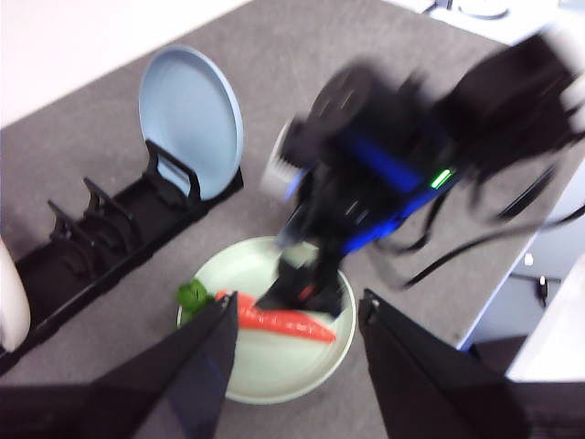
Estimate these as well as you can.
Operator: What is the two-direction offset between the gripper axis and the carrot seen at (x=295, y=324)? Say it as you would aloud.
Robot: zero centimetres left; twenty centimetres down
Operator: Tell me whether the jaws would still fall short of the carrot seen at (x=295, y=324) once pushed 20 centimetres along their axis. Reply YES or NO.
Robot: YES
